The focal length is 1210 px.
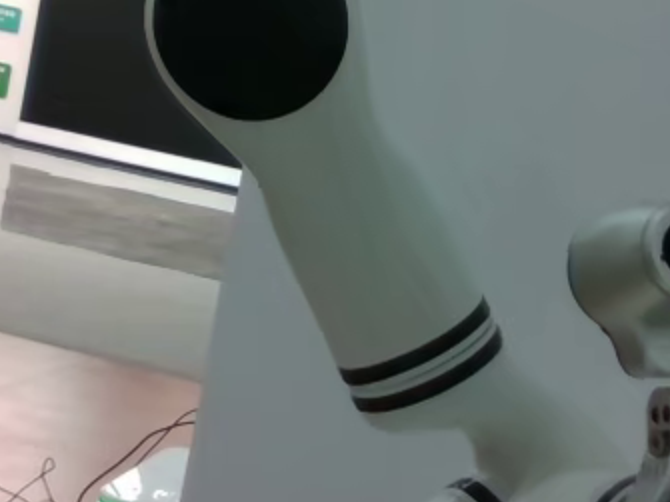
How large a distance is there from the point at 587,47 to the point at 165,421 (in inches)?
111.47

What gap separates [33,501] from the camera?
271.8 centimetres

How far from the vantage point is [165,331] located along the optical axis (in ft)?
13.442

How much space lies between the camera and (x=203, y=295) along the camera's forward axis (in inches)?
178.96

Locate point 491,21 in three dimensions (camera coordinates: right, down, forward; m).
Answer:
(0.091, -0.135, 0.702)

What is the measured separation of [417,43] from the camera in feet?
2.350

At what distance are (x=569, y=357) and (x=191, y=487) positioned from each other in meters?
0.268

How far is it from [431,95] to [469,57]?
0.032 m

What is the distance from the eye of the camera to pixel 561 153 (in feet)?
2.296

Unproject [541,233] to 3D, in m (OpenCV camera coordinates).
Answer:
(0.122, -0.011, 0.710)

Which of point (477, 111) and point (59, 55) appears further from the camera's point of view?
point (59, 55)

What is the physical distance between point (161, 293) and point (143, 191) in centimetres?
103.6

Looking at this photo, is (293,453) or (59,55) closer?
(293,453)

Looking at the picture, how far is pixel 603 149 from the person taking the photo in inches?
27.25

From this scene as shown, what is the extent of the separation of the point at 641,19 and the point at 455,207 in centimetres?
15.3

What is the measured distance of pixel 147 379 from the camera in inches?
145.36

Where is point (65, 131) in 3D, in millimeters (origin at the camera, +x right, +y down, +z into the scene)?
(-1107, -495, 5054)

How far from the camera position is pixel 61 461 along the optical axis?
2.962 meters

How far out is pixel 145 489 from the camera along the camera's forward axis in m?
2.260

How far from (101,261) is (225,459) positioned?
12.656 feet
